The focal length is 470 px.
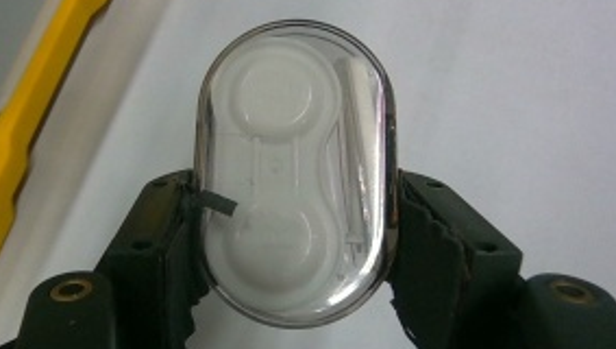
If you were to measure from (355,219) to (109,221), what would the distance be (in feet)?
0.503

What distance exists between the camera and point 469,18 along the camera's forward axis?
235 millimetres

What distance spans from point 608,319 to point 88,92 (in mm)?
227

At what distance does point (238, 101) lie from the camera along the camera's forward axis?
0.092 metres

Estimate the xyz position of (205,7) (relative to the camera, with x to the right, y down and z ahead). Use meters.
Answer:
(-0.053, -0.086, 0.241)

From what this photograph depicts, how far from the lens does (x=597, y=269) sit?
0.197 m

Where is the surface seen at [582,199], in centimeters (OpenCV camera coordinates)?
(11.0, 1.1, 20.6)

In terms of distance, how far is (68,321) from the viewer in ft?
0.192

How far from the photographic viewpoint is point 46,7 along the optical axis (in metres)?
0.208

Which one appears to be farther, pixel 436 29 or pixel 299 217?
pixel 436 29

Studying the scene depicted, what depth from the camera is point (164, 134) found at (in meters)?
0.219

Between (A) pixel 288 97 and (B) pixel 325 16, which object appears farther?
(B) pixel 325 16

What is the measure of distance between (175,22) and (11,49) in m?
0.079

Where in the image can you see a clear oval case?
[292, 171]

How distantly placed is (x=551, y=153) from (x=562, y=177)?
0.036 feet

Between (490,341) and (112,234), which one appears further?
(112,234)

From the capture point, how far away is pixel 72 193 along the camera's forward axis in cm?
20.9

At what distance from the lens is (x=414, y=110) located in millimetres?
221
